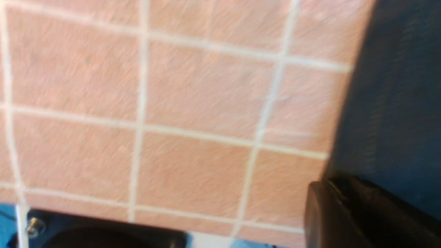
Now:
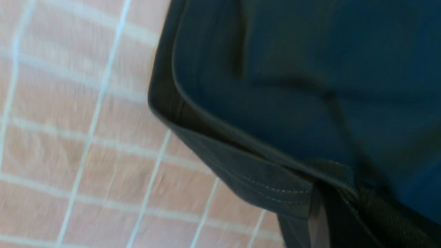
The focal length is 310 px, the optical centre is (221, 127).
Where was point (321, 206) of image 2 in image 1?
on the gripper
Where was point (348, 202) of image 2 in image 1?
on the gripper
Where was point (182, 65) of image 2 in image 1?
out of view
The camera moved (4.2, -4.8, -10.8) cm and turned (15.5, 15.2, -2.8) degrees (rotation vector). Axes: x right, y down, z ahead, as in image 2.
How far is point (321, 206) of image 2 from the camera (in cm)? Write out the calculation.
In image 1: it moves with the camera, so can't triangulate
Depth ≈ 10.2 cm
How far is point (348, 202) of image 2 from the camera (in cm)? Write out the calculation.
In image 1: it moves with the camera, so can't triangulate
Depth ≈ 10.1 cm
